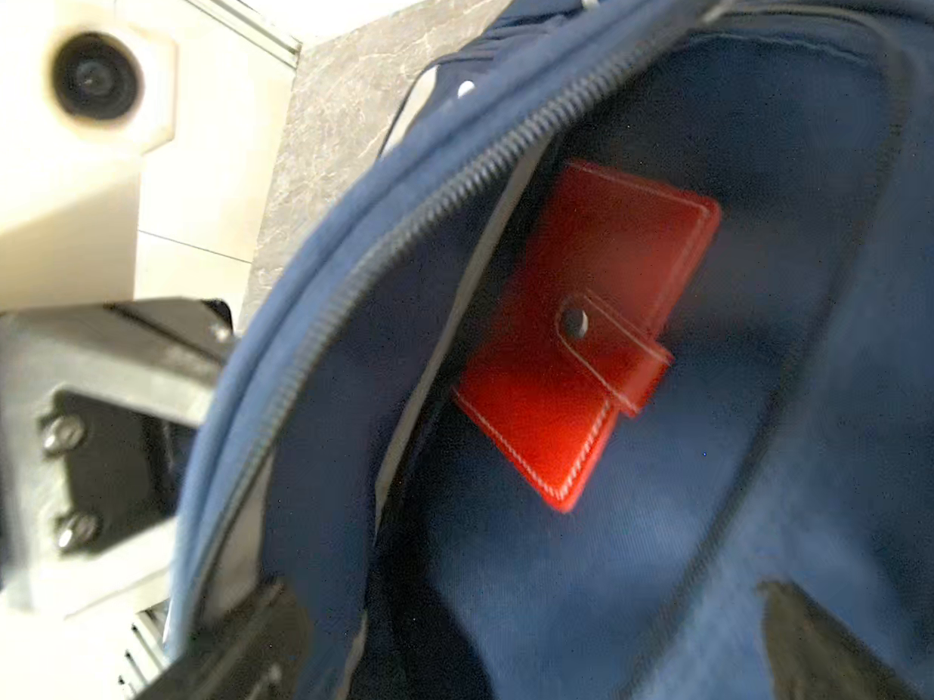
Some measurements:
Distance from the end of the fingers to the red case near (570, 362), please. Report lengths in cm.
9.8
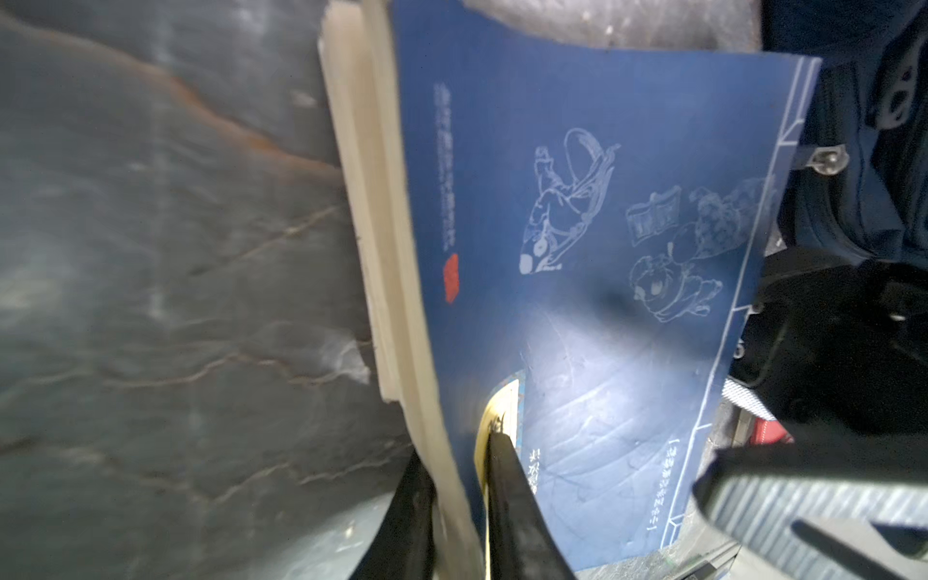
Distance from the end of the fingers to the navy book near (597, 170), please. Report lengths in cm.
8.7
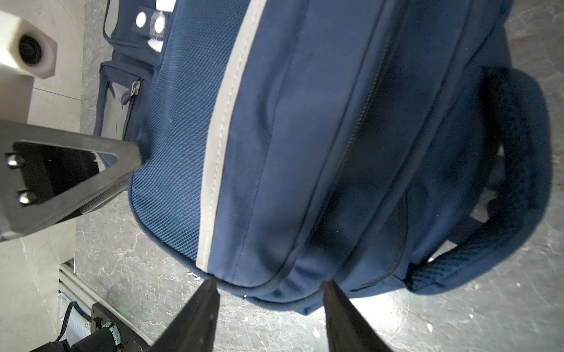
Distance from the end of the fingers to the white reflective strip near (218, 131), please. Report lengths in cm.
7.5
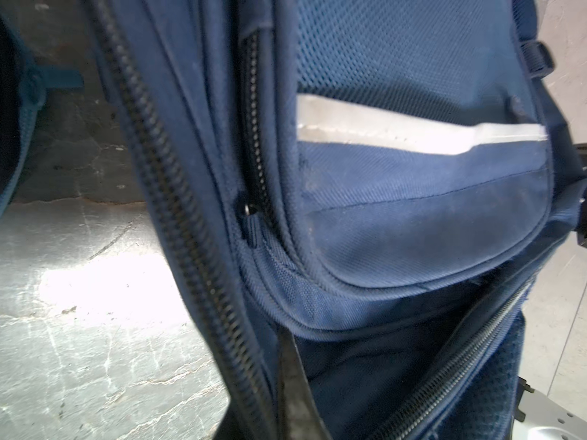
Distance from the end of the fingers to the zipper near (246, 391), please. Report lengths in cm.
2.8
